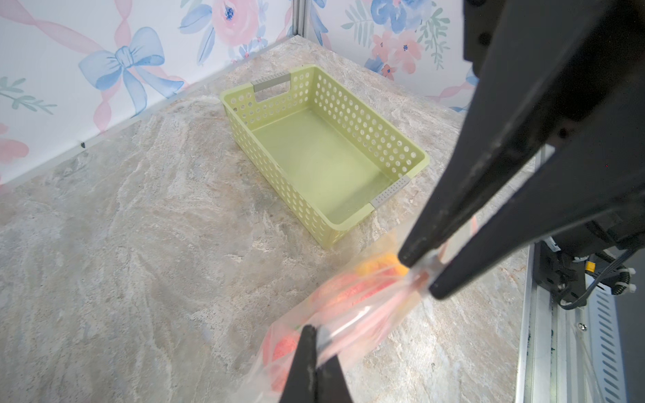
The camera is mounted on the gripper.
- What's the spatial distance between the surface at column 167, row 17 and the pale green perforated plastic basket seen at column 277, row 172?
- 14.8 in.
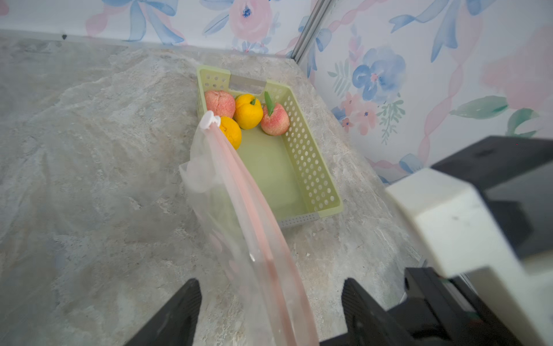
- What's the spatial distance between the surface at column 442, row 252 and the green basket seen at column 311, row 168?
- 13.2 in.
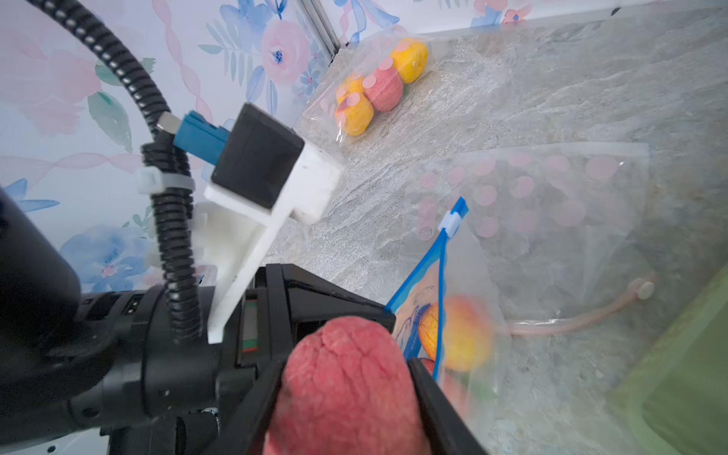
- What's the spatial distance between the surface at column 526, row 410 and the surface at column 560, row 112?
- 13.0 in.
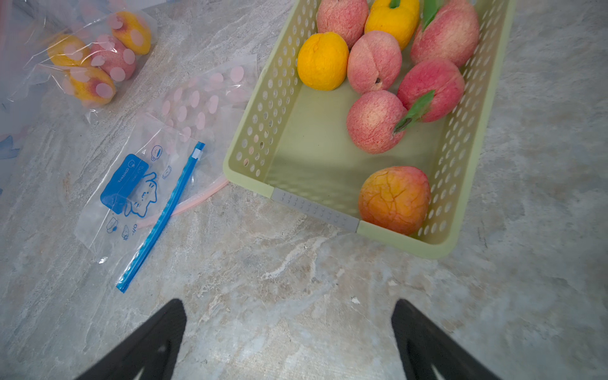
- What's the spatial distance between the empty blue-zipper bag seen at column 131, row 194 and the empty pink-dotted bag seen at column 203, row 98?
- 7.6 in.
